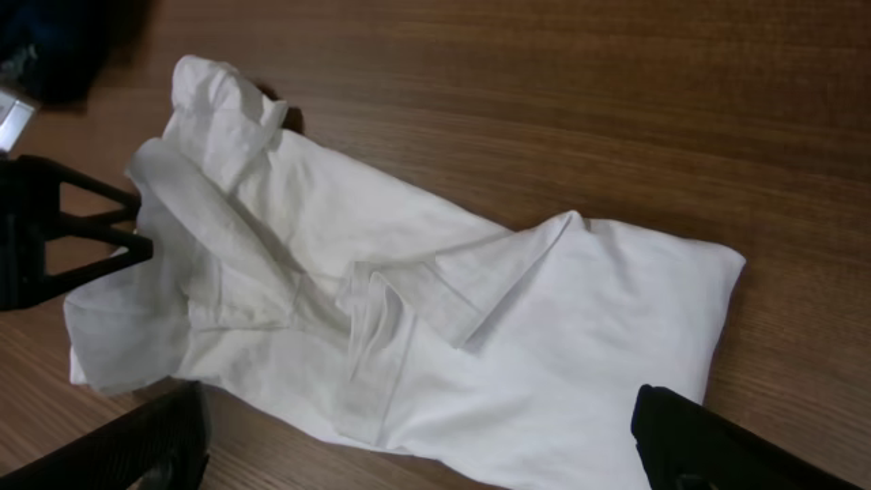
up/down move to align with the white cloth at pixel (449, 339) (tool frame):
8.2 centimeters down.
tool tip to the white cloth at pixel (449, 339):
15.8 centimeters.
